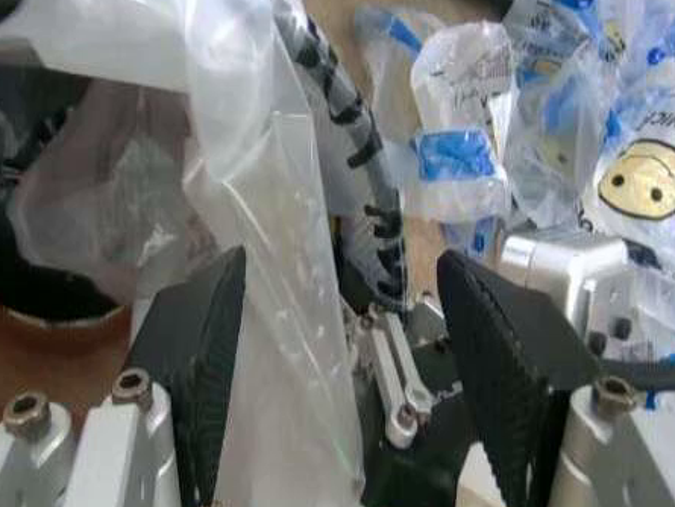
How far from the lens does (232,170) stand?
0.158 m

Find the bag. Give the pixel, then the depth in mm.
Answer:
[275, 267], 168 mm

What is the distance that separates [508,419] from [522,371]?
0.035 ft

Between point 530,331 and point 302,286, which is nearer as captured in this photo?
point 530,331

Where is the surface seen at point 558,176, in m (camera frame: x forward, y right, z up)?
(0.758, 0.328, 0.084)

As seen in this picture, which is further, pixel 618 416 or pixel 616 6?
pixel 616 6

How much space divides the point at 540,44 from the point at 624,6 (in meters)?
0.262

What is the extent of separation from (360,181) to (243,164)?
61 mm

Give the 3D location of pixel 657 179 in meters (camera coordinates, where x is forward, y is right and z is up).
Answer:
(0.673, 0.416, 0.071)

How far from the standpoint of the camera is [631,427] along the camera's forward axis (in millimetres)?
77

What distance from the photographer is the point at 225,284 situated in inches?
4.68

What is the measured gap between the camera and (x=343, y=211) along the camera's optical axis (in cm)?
21.8

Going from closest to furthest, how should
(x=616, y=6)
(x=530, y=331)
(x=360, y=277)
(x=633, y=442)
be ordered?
(x=633, y=442), (x=530, y=331), (x=360, y=277), (x=616, y=6)

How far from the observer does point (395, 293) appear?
0.229 meters

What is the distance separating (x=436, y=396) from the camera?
19.0cm

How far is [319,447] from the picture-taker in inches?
7.23

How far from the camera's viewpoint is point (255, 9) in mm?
151

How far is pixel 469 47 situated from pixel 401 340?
2.170 feet
